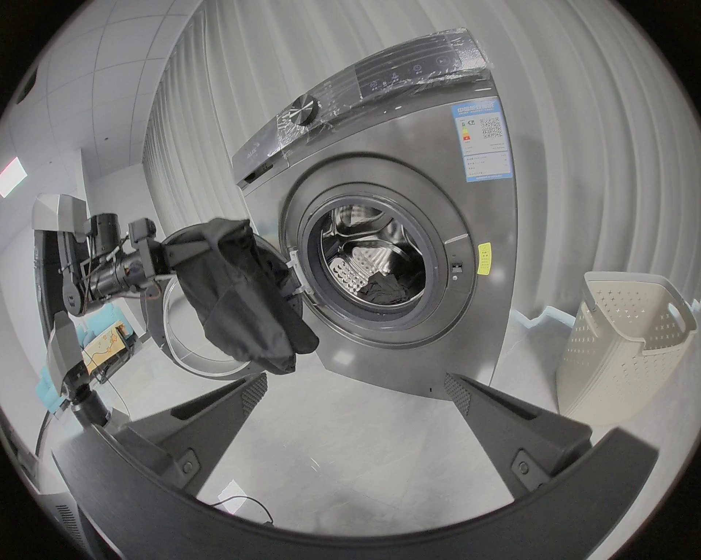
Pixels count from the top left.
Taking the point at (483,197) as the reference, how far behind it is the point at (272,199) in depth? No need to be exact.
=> 8 in
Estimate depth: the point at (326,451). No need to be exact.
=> 18 in
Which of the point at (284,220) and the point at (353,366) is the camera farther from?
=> the point at (353,366)
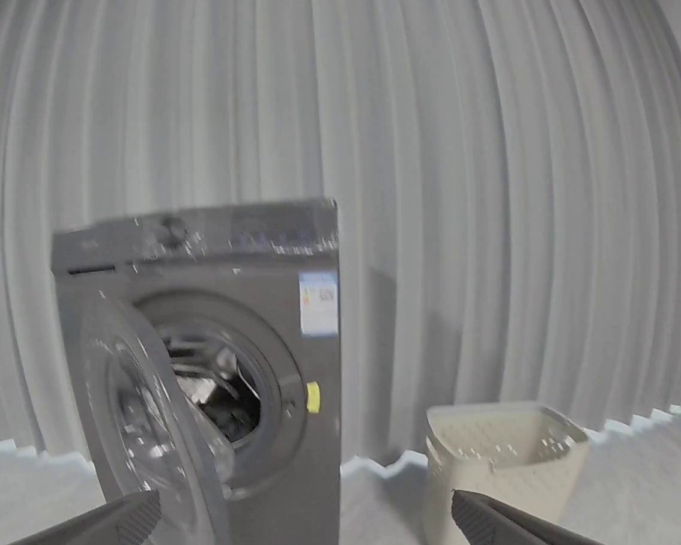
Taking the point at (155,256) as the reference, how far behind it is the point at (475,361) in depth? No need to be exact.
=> 20 in
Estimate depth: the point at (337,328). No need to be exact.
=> 22 in
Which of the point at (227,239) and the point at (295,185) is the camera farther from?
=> the point at (295,185)
